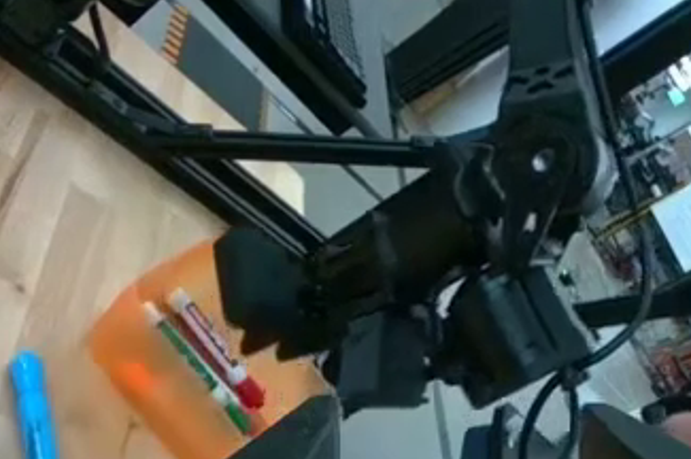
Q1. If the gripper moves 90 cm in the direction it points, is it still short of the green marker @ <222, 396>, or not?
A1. no

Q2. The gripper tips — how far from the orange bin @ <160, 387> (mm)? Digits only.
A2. 425

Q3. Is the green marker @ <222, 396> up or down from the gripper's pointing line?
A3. down

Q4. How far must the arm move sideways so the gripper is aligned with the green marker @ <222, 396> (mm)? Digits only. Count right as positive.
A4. -152

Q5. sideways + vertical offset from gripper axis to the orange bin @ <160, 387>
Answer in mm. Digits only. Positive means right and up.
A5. (-186, -164)

